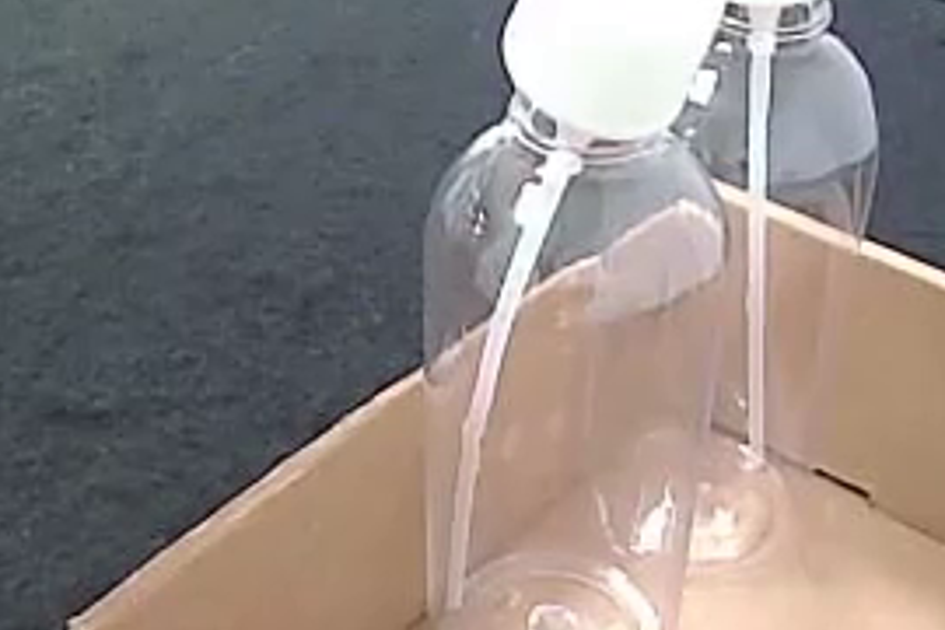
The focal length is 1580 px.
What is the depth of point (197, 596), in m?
0.22
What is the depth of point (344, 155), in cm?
37.1
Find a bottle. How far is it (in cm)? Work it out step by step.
Location: (579, 260)
Edges: (432, 205), (721, 235)
Apparent span = √((721 - 432)² + (235 - 205)²) = 291 px
True span ≈ 3.8 cm
Distance from the camera = focal length · true span / apparent span = 1580 · 3.8 / 291 = 20.6 cm
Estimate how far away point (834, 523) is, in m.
0.30
